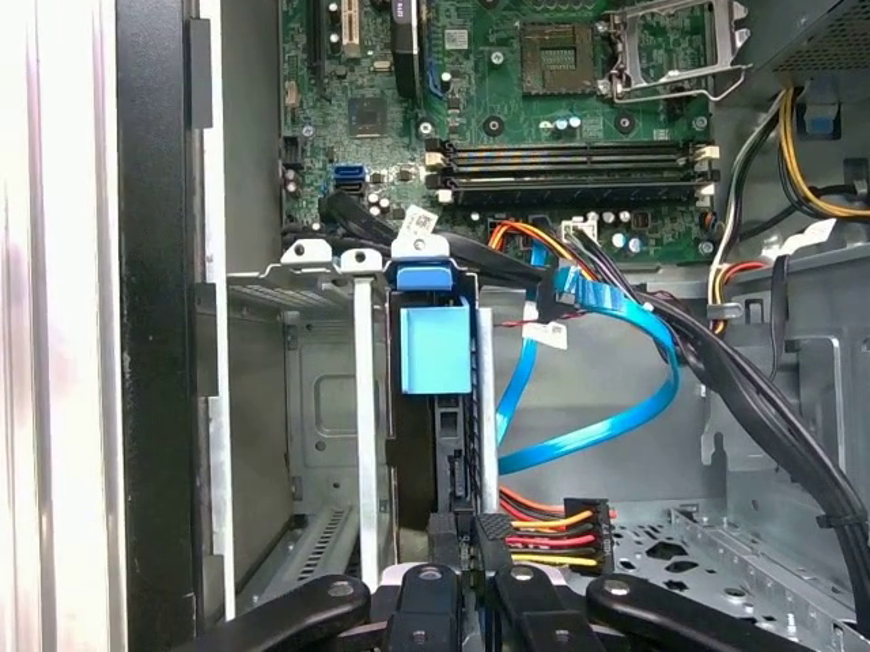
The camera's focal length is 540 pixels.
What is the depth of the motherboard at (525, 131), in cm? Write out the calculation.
Real size ~ 24.2 cm
Opposite edges: (283, 131), (708, 131)
Size in pixels = 708 - 283 = 425 px
Distance = focal length * real size / size in pixels = 540 * 24.2 / 425 = 30.7 cm
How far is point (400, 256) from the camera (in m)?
0.161
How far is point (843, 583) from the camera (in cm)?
21.8
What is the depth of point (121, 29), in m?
0.146
